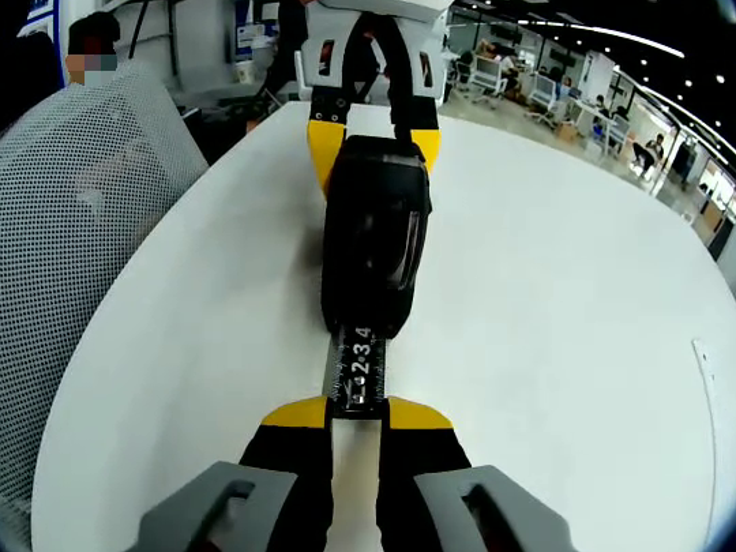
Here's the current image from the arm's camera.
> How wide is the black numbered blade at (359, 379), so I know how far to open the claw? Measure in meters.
0.022
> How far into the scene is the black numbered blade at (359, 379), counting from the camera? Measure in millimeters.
122
